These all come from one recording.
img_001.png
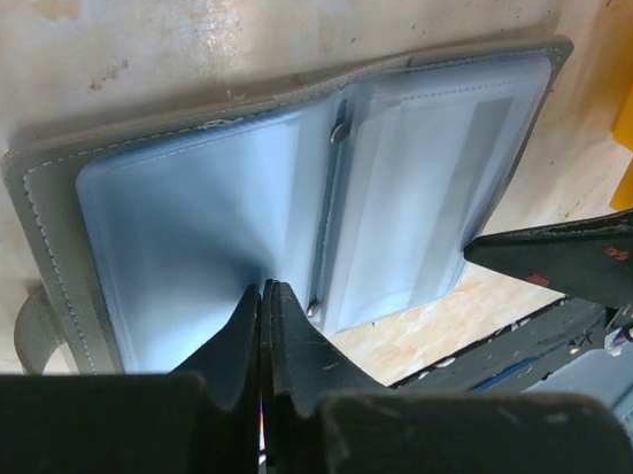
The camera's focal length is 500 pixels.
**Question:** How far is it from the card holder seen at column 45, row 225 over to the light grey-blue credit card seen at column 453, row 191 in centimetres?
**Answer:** Estimated: 11.6 cm.

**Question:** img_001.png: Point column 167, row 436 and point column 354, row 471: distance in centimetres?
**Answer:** The distance is about 1.2 cm.

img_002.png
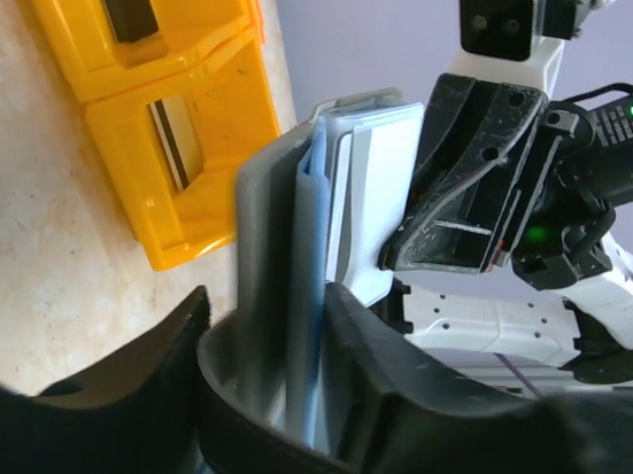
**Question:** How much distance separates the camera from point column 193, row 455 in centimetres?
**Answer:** 9.5 cm, roughly.

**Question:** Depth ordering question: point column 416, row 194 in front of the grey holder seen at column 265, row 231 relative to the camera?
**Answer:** no

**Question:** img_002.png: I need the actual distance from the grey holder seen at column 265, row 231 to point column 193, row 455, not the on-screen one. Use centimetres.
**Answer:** Just about 5.2 cm.

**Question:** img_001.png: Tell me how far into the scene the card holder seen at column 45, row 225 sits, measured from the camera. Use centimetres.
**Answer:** 10.1 cm from the camera.

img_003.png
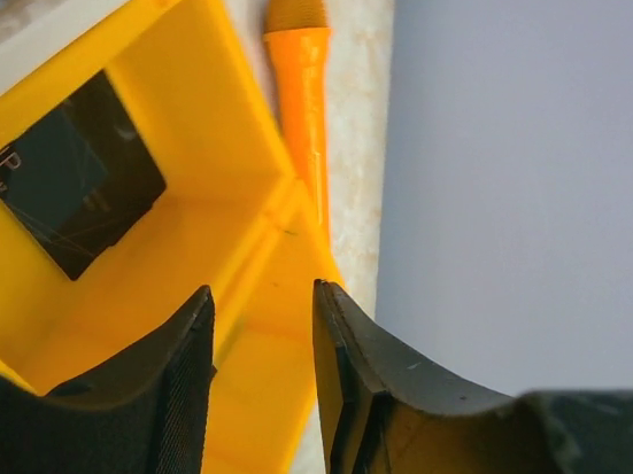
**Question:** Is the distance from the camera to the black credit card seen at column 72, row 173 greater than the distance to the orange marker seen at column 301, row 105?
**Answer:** no

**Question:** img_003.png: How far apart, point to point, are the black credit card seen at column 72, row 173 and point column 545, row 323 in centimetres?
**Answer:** Roughly 50.1 cm in a straight line.

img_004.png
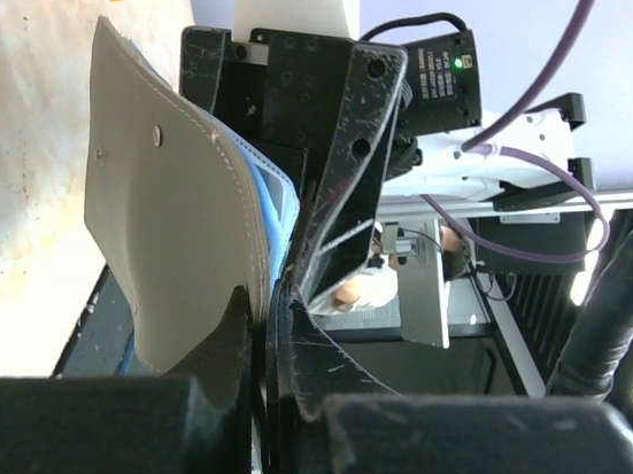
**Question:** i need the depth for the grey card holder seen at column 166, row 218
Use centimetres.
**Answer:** Its depth is about 15.5 cm.

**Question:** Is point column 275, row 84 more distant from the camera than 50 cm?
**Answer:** no

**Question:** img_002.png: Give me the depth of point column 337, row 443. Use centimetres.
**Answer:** About 9.7 cm from the camera.

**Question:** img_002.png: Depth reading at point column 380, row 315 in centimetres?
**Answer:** 55.6 cm, roughly.

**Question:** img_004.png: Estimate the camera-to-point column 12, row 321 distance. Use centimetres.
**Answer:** Approximately 22.7 cm.

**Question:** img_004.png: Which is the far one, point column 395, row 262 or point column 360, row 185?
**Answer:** Point column 395, row 262, by depth.

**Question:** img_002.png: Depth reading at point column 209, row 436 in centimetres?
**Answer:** Roughly 9.1 cm from the viewpoint.

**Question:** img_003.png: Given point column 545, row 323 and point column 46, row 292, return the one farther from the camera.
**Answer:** Point column 545, row 323.

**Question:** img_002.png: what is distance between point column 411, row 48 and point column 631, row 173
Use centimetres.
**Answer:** Around 52.6 cm.

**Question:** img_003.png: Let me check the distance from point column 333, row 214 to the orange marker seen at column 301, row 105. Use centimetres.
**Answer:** Somewhere around 14.0 cm.

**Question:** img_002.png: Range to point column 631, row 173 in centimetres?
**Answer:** 31.5 cm, roughly.

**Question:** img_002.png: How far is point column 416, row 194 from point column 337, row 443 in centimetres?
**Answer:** It comes to 17.2 cm.

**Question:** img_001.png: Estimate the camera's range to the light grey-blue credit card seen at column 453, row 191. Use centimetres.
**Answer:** About 15.9 cm from the camera.

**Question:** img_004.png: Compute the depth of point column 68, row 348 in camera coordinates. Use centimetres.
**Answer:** Close to 27.9 cm.

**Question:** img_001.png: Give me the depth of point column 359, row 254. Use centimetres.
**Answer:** 15.9 cm from the camera.

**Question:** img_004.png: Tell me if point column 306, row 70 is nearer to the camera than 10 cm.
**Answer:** no

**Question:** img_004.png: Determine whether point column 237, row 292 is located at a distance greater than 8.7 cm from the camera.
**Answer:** yes

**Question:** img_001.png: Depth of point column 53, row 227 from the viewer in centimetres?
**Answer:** Estimated at 10.2 cm.

